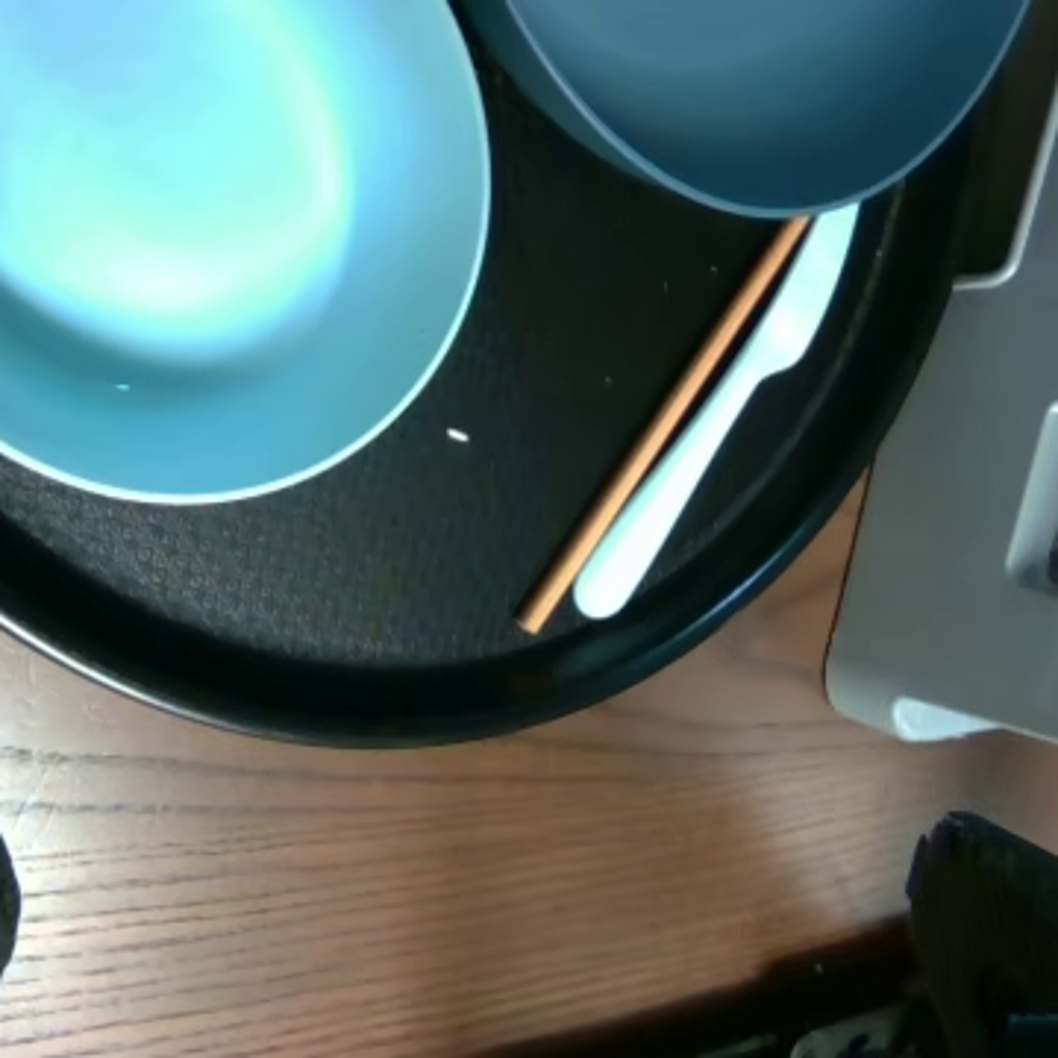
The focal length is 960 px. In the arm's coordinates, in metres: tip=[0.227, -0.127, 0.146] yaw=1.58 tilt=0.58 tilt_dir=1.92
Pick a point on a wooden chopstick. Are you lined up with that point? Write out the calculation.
Wooden chopstick: at (624, 483)
Where the gripper would land: (117, 522)
Offset right in the picture: about 0.146 m
Offset up in the picture: about -0.006 m (measured parallel to the ground, though from here the point appears above the landing spot)
Picture right, in the arm's axes = (cos(yaw), sin(yaw)) = (cos(1.58), sin(1.58)) = (-0.009, 1.000)
Picture up, in the arm's axes = (-sin(yaw), cos(yaw)) = (-1.000, -0.009)
Move = offset right * picture right + offset up * picture up = 0.146 * (-0.009, 1.000) + (-0.006) * (-1.000, -0.009) = (0.005, 0.146) m
New position = tip + move = (0.227, -0.127) + (0.005, 0.146) = (0.232, 0.019) m
Distance to move = sqrt(0.005^2 + 0.146^2) = 0.146 m
Lined up (within 0.02 m)? 0.146 >= 0.02, so no
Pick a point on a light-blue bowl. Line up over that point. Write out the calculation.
Light-blue bowl: at (148, 192)
Where the gripper would land: (117, 522)
Offset right in the picture: about 0.012 m
Offset up in the picture: about 0.072 m
Picture right, in the arm's axes = (cos(yaw), sin(yaw)) = (cos(1.58), sin(1.58)) = (-0.009, 1.000)
Picture up, in the arm's axes = (-sin(yaw), cos(yaw)) = (-1.000, -0.009)
Move = offset right * picture right + offset up * picture up = 0.012 * (-0.009, 1.000) + 0.072 * (-1.000, -0.009) = (-0.072, 0.011) m
New position = tip + move = (0.227, -0.127) + (-0.072, 0.011) = (0.155, -0.116) m
Distance to move = sqrt((-0.072)^2 + 0.011^2) = 0.073 m
Lined up already (within 0.02 m)? 0.073 >= 0.02, so no
